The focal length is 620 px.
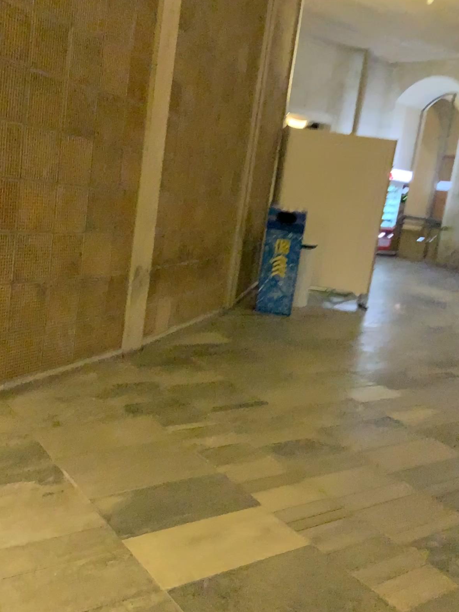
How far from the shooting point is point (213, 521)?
222 cm

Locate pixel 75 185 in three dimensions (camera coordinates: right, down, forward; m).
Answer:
(-0.81, -0.64, 3.27)

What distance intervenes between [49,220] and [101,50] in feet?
3.09

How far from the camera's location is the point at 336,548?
2.16 m

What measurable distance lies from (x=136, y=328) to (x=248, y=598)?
2469 millimetres

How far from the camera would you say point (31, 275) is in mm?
3123

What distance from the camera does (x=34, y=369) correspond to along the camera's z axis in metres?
3.30

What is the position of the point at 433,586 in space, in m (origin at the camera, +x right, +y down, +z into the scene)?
(0.66, 0.90, 2.02)

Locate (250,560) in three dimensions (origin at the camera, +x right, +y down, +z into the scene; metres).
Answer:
(0.07, 0.82, 2.02)

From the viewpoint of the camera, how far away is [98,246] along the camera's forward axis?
357cm

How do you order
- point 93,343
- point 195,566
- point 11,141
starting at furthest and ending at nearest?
point 93,343, point 11,141, point 195,566

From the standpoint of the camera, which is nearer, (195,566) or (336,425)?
(195,566)

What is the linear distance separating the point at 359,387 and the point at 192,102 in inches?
88.4

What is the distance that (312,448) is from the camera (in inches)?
118

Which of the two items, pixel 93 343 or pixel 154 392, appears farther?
pixel 93 343

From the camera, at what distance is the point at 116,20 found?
3.28 m

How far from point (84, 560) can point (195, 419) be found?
4.29 feet

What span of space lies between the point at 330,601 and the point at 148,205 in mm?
2650

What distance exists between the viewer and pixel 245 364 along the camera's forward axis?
166 inches

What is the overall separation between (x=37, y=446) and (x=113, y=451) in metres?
0.32

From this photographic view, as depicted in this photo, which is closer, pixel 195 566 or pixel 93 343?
pixel 195 566

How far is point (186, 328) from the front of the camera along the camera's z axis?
4.84 meters

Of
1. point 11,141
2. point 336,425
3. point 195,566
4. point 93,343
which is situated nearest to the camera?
point 195,566
